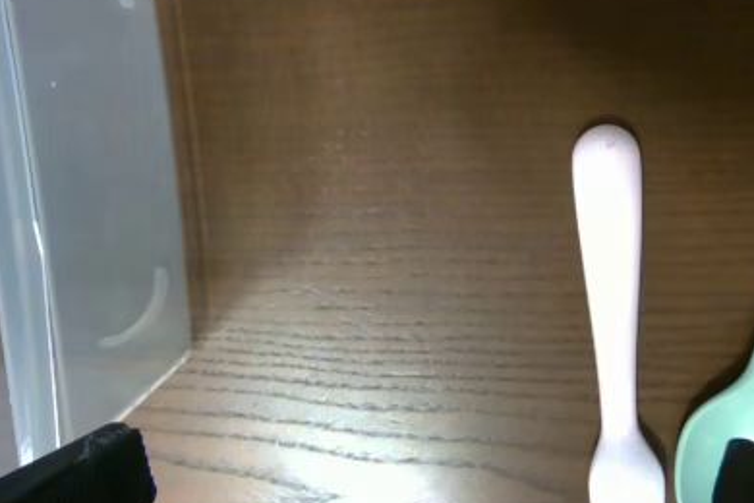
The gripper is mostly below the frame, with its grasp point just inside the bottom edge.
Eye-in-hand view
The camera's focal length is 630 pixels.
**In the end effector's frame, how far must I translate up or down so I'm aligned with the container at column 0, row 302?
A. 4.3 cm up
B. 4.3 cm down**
B.

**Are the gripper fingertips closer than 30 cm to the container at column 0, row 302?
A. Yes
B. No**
A.

